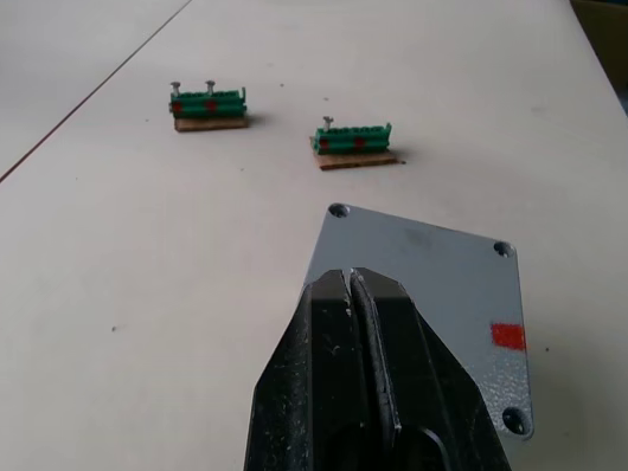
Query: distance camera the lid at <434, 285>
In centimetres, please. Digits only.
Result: 15.8
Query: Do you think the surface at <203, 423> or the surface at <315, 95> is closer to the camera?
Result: surface at <203, 423>
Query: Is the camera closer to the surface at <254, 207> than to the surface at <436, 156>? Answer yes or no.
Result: Yes
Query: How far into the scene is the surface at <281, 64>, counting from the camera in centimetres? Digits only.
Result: 36.1
